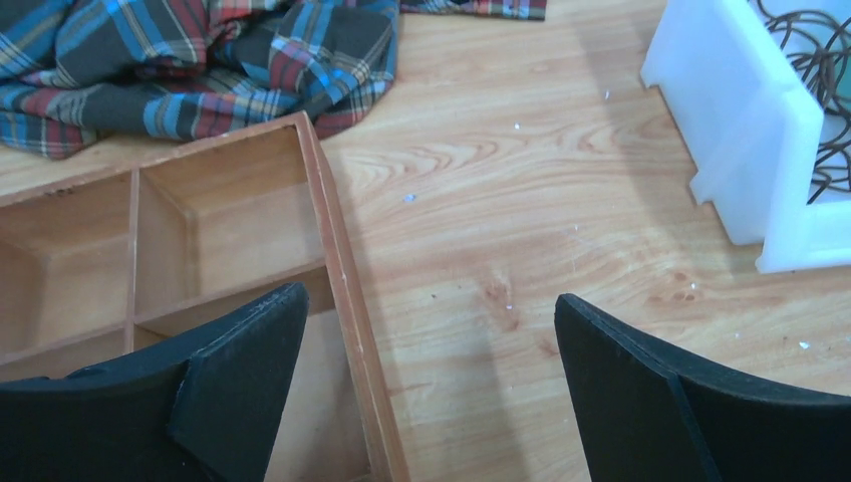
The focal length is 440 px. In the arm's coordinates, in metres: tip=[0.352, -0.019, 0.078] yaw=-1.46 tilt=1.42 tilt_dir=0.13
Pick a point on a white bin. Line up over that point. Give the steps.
White bin: at (747, 121)
Where the gripper would land: (445, 356)
Gap right in the image ≈ 0.136 m
Gap up in the image ≈ 0.083 m
Image right, in the arm's axes = (cos(yaw), sin(yaw)) = (cos(-1.46), sin(-1.46)) = (0.111, -0.994)
Image up, in the arm's axes = (-sin(yaw), cos(yaw)) = (0.994, 0.111)
Move = gap right × image right + gap up × image up = 0.136 × (0.111, -0.994) + 0.083 × (0.994, 0.111) = (0.098, -0.126) m
Goal = tip + move = (0.352, -0.019) + (0.098, -0.126) = (0.450, -0.145) m
Distance to move = √(0.098² + (-0.126)²) = 0.160 m
Lined up before the move (within 0.02 m)? 0.160 ≥ 0.02, so no
